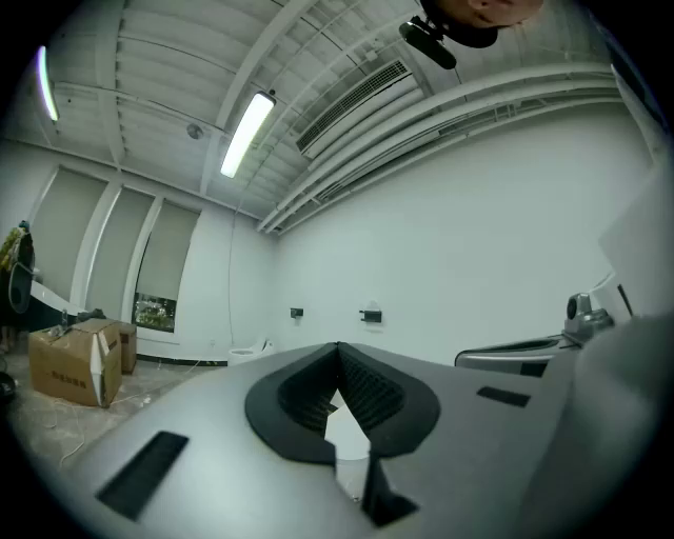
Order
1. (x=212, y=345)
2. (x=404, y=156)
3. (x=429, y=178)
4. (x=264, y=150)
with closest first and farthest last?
(x=429, y=178)
(x=404, y=156)
(x=264, y=150)
(x=212, y=345)

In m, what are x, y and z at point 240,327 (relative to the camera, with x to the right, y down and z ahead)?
(-1.686, 1.075, 2.452)

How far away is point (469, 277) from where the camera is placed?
89.4cm

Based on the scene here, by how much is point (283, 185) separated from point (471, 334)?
2.908 m

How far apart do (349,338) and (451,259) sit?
113.3 centimetres

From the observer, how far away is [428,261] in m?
1.130

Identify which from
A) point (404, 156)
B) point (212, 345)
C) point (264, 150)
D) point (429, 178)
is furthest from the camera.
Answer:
point (212, 345)

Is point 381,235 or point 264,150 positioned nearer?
point 381,235

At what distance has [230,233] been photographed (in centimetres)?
261.2

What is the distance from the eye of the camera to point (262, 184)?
2.292 meters

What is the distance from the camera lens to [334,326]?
164.0 cm

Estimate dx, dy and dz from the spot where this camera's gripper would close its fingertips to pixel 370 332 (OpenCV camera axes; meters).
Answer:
(0.288, 0.525, 1.223)

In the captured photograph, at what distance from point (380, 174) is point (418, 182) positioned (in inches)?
17.05

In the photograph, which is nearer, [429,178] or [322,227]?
[429,178]

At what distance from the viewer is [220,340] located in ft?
7.107

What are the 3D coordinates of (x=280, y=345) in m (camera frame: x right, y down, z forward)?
(-0.895, 1.264, 2.317)

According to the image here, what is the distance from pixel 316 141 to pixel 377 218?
1021 millimetres

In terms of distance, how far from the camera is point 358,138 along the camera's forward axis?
1265 mm

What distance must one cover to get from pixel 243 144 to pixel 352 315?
2085 millimetres

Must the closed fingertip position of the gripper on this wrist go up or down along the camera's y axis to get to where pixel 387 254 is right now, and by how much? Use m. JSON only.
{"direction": "up", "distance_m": 0.169}

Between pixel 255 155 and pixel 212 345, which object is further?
pixel 212 345

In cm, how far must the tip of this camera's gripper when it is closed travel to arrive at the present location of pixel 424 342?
119.1

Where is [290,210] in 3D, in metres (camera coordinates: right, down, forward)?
(-0.726, -0.891, 2.355)

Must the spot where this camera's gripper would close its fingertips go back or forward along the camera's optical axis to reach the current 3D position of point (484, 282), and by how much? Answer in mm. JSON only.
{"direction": "forward", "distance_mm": 703}

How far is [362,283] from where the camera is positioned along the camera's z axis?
59.73 inches

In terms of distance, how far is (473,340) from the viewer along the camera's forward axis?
77.6cm

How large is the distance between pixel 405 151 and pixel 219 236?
3.105 meters
